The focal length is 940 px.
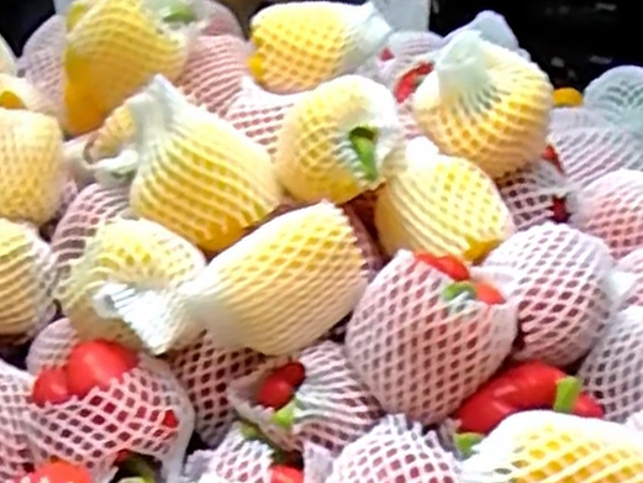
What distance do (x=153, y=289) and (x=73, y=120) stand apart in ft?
0.978

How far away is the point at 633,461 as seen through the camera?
508 mm

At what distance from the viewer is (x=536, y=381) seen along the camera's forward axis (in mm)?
621

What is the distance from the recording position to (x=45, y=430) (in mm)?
621

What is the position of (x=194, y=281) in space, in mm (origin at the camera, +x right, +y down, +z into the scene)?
(-85, 26, 629)

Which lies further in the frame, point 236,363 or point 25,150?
point 25,150

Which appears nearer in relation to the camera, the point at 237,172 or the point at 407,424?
the point at 407,424

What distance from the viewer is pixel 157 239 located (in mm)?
668

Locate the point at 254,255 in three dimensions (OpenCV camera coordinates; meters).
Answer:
(-0.044, 0.009, 0.621)

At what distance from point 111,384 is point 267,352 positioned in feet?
0.347

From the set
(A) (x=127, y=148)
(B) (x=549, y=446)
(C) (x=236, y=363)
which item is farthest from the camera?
(A) (x=127, y=148)

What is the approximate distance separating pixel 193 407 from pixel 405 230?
7.78 inches

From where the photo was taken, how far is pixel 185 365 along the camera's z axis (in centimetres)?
68.3

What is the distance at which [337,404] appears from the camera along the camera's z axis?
0.623 m

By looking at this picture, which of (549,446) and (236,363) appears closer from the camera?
(549,446)

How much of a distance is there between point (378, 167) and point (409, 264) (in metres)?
0.096

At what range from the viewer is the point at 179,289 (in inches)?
25.31

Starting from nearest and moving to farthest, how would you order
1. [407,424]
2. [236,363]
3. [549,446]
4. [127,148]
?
[549,446], [407,424], [236,363], [127,148]

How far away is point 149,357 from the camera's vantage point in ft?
2.110

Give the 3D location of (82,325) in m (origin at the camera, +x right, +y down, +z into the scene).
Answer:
(-0.170, 0.059, 0.665)

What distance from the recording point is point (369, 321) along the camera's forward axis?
62.4 cm

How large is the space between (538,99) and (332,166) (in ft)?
0.537

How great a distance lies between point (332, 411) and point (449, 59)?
0.916 ft
